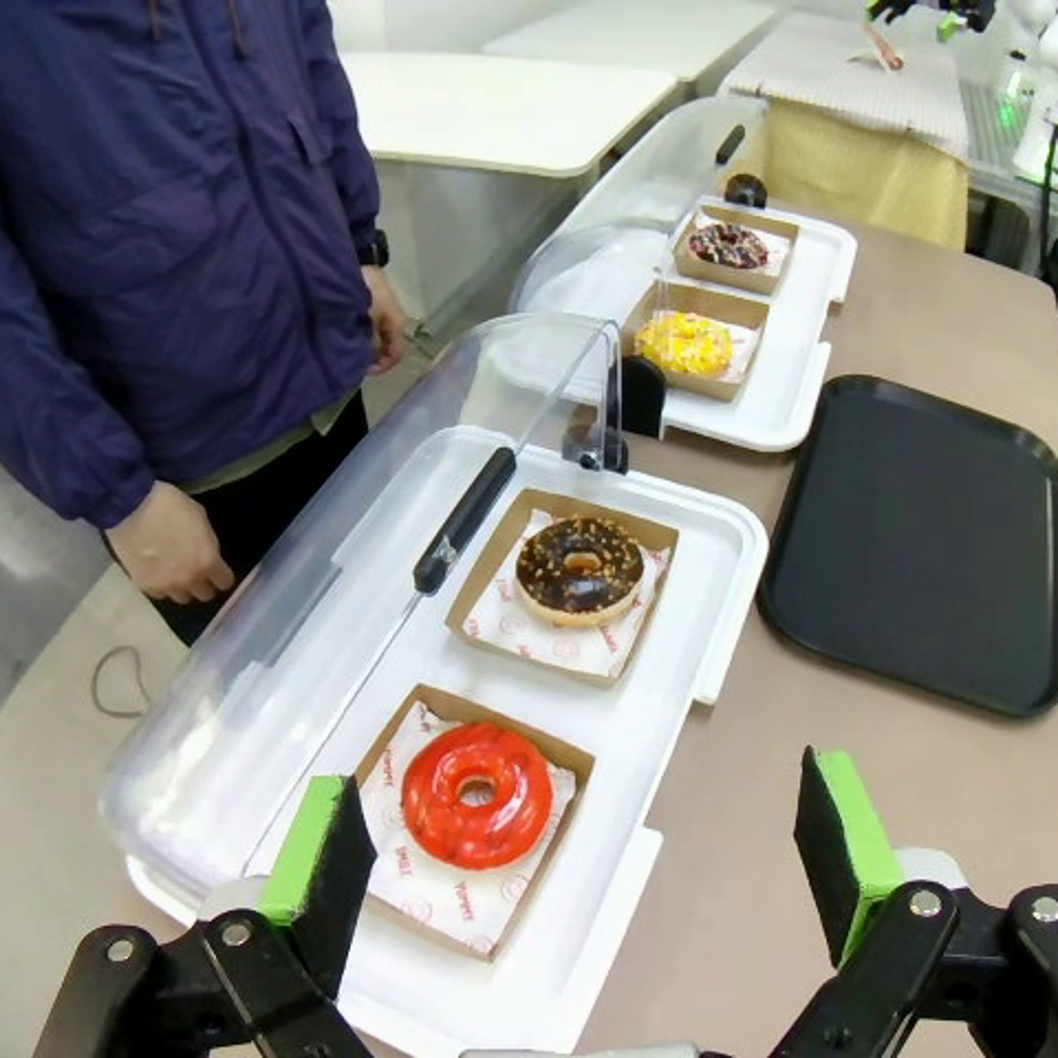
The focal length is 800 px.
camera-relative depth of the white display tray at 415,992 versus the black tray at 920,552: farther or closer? closer
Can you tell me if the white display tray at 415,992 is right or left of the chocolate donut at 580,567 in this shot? left
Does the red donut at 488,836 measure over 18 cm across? no
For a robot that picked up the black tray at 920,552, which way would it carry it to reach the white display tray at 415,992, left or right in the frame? left
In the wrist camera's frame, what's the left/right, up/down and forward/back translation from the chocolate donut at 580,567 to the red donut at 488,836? left 6.3 cm, then down 15.2 cm, then back 14.1 cm
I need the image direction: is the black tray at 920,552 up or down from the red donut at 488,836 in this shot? up
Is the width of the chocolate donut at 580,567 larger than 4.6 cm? yes
